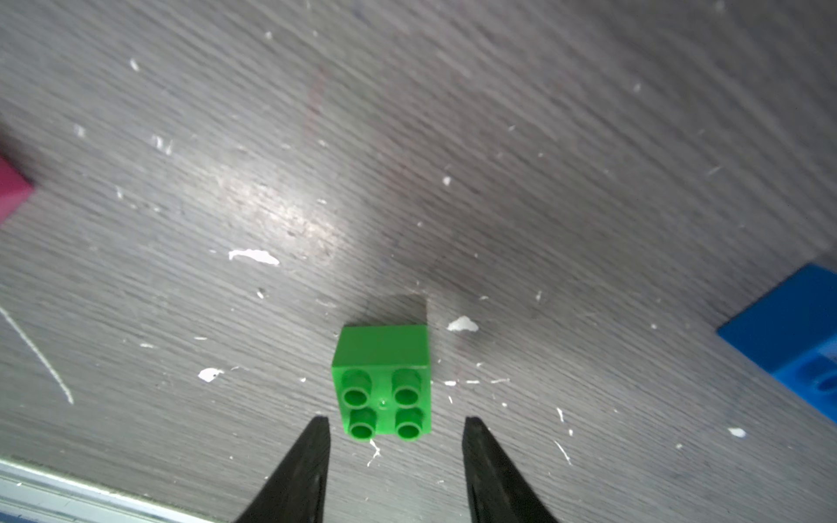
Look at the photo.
**Am I, at my fingertips, closer than 1 centimeter to the green brick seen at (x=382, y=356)?
a) Yes
b) No**
b

